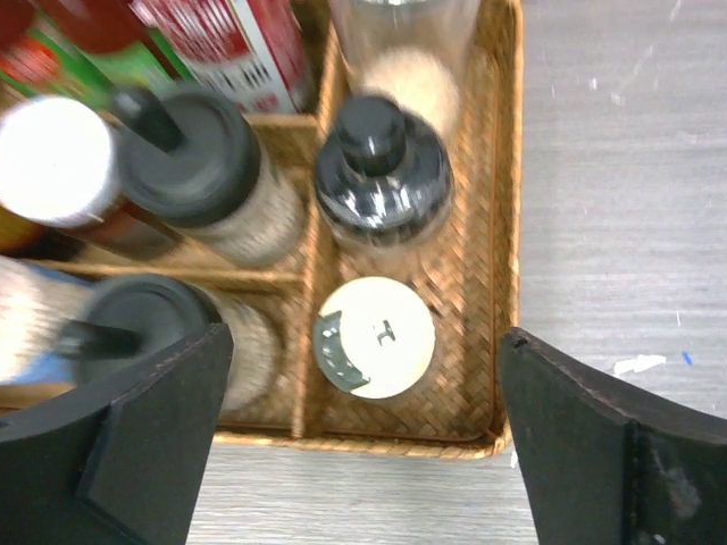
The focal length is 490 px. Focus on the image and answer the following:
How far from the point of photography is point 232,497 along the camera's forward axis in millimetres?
288

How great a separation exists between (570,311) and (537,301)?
0.020 metres

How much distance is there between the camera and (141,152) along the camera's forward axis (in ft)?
0.696

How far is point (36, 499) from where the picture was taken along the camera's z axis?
65 millimetres

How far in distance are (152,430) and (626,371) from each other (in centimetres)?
26.5

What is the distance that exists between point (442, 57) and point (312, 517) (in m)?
0.251

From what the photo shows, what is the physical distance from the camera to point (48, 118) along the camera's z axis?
238 millimetres

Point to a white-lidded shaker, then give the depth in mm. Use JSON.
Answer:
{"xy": [377, 335], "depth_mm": 184}

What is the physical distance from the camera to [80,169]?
0.232 meters

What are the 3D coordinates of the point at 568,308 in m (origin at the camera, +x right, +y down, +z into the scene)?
(0.122, 0.021, 0.288)

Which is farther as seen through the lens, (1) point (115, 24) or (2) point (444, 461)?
(2) point (444, 461)

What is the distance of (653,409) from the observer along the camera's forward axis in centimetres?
8.2

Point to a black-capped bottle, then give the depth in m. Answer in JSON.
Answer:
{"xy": [384, 170], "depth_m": 0.185}

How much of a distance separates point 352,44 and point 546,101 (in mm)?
167

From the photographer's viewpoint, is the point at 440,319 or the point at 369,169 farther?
the point at 440,319

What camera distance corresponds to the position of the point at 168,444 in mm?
106

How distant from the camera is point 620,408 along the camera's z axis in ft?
0.272

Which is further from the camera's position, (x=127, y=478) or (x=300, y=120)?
(x=300, y=120)

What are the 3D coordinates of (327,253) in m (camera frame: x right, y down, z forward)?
(-0.020, -0.010, 0.275)
